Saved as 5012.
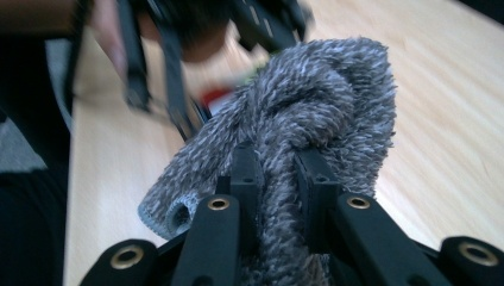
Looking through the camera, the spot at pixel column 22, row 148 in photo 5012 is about 97.9 centimetres away.
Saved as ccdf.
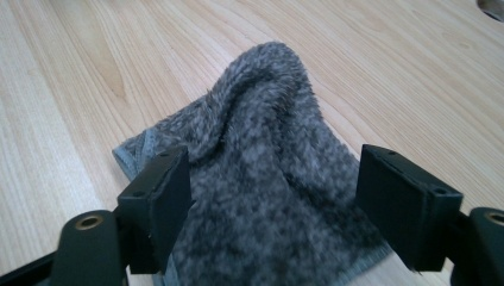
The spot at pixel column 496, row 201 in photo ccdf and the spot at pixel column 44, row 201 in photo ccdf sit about 28.2 centimetres from each other.
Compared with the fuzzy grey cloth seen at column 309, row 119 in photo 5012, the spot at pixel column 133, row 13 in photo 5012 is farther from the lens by 3.7 centimetres.
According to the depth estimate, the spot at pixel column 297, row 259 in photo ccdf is 11.9 centimetres from the camera.
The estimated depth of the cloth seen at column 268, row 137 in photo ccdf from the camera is 15.6 centimetres.
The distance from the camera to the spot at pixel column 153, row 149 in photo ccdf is 14.3 centimetres.
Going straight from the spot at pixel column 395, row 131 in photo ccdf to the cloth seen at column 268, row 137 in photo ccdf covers 10.5 centimetres.
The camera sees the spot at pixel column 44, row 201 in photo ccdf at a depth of 14.2 centimetres.
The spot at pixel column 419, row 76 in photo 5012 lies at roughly 31.7 centimetres from the camera.
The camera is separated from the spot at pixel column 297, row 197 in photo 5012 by 8.4 centimetres.
